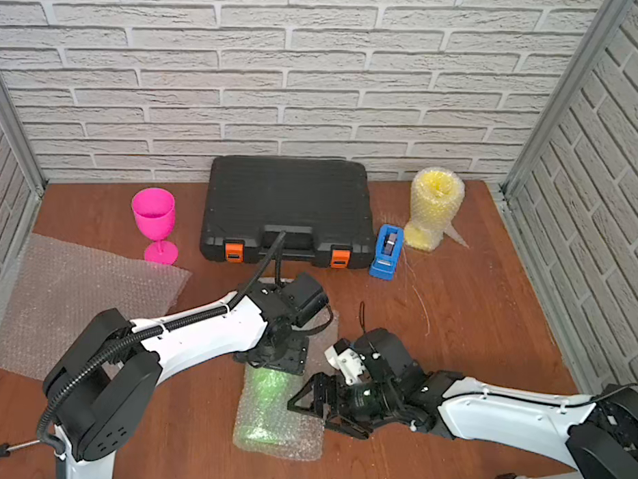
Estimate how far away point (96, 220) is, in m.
1.16
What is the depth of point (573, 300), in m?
1.03
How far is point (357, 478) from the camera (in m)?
0.81
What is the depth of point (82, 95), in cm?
107.9
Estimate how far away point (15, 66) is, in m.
1.02
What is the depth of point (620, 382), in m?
0.91
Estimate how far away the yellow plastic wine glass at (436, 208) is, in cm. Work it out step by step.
Real size: about 18.7 cm
Opposite edges: (431, 251), (441, 166)
Size in the image = sqrt((441 - 431)^2 + (251 - 166)^2) = 86 px
Focal length: about 500 px
Depth = focal length * real size / size in the image = 500 * 18.7 / 86 = 108.7 cm
